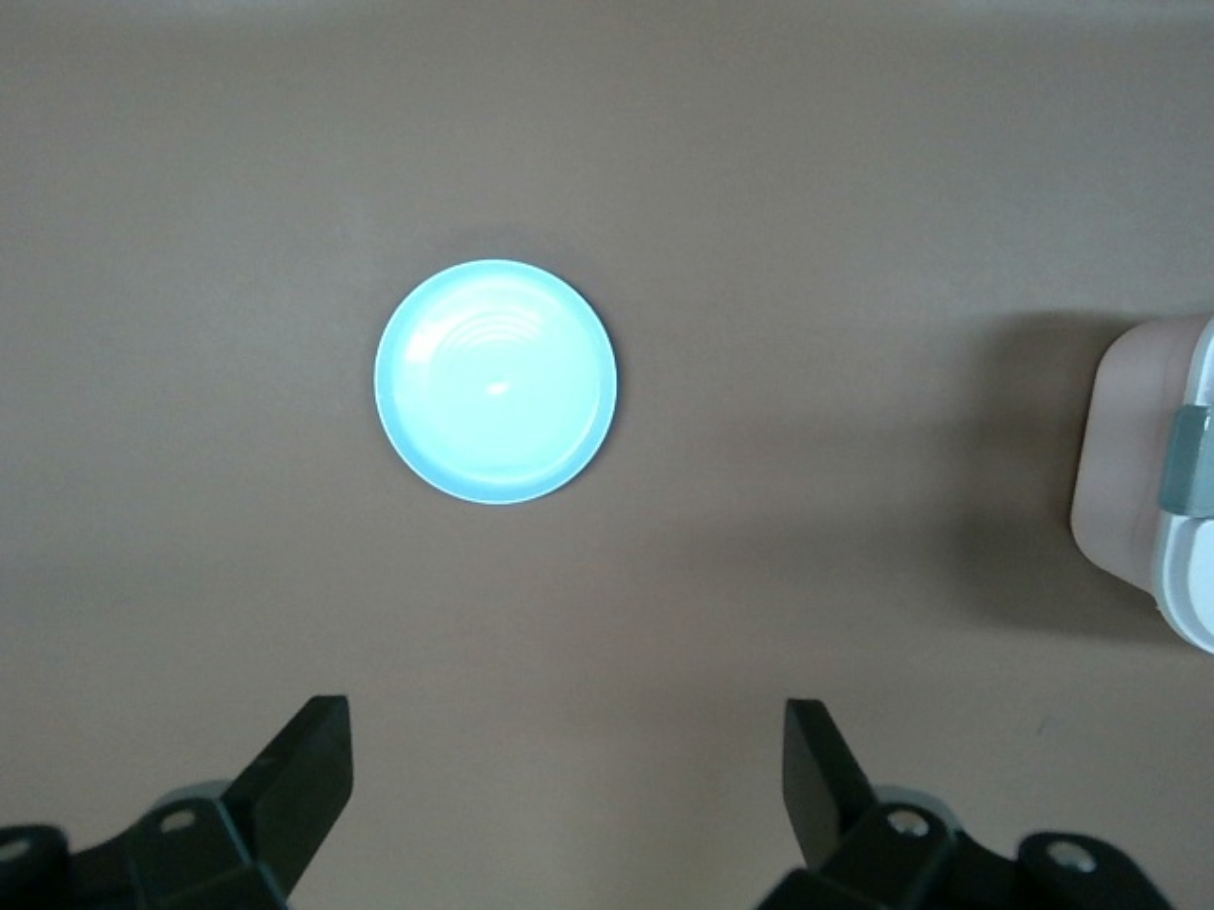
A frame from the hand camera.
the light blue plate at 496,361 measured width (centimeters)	19
